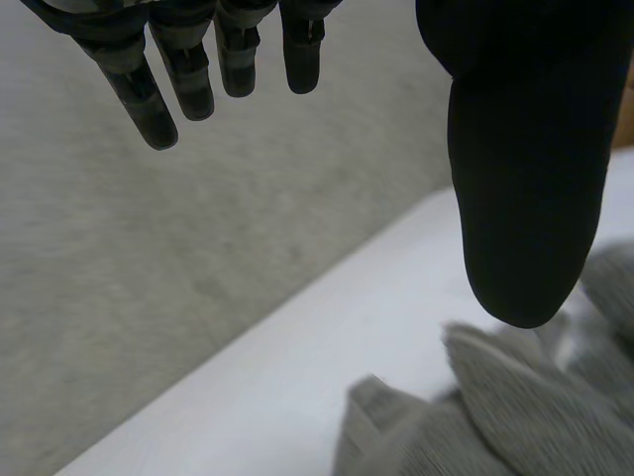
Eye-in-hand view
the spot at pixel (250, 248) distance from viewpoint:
718 mm
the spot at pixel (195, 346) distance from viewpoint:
653 mm
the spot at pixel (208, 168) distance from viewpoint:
682 mm
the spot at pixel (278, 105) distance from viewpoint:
764 mm
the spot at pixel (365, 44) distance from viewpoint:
896 mm
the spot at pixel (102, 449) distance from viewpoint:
541 mm
